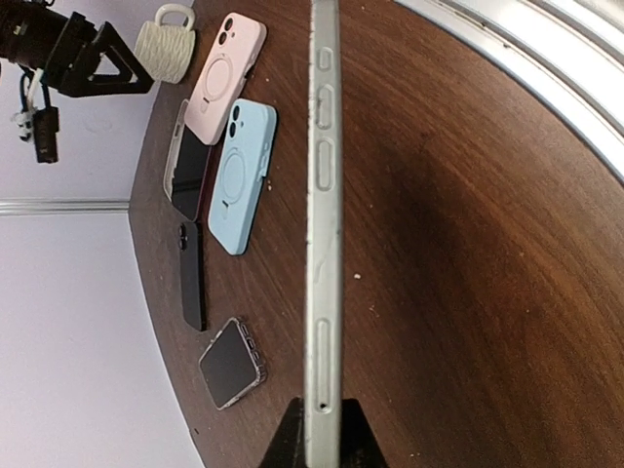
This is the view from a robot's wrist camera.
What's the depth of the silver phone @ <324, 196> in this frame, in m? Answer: 0.065 meters.
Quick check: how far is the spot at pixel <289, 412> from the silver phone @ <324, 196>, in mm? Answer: 59 millimeters.
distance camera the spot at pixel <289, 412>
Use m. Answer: 0.082 meters.
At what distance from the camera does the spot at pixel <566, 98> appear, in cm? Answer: 11.7 centimeters.
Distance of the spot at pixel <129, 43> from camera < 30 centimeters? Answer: No.
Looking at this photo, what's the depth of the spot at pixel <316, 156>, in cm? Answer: 6.6 centimeters.
